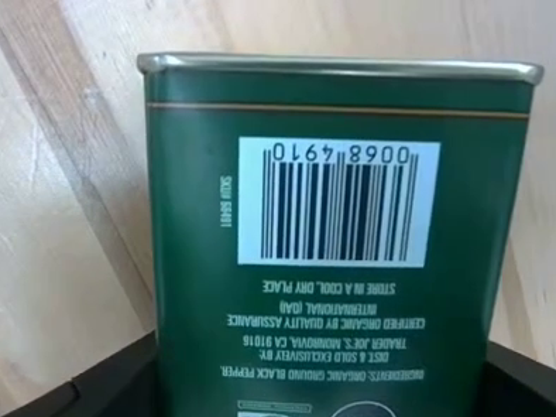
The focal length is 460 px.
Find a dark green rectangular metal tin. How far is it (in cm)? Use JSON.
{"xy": [223, 98], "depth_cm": 6.2}
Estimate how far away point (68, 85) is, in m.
0.09
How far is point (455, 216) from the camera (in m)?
0.07
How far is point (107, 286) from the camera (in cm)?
10.2
